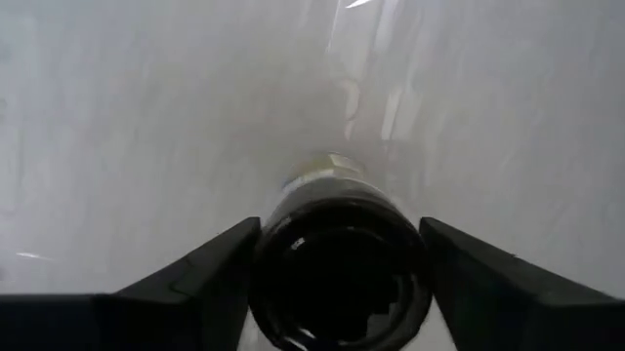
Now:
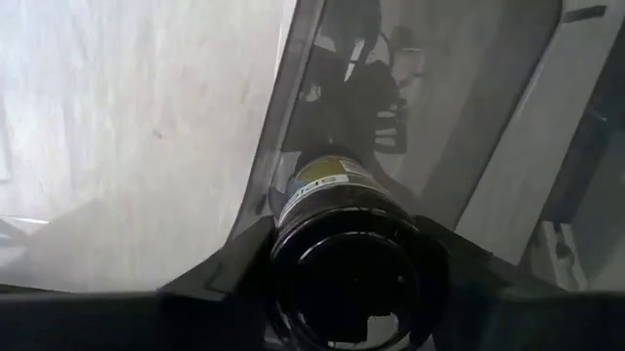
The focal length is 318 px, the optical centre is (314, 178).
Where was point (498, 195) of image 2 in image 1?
out of view
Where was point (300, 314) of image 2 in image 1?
moved
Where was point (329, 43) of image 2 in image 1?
out of view
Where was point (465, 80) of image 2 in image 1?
out of view
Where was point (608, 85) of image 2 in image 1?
out of view
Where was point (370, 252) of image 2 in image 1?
on the gripper
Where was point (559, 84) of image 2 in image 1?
out of view
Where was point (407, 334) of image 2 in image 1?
on the gripper
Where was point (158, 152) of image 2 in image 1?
hidden
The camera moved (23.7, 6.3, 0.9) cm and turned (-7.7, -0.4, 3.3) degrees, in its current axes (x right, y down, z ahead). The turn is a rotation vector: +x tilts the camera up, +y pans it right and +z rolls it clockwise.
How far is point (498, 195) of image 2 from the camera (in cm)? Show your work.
Match in image 1: out of view, so can't triangulate
Depth ≈ 19.7 cm
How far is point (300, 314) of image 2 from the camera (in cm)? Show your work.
Match in image 1: it moved, so can't triangulate
Depth ≈ 7.8 cm
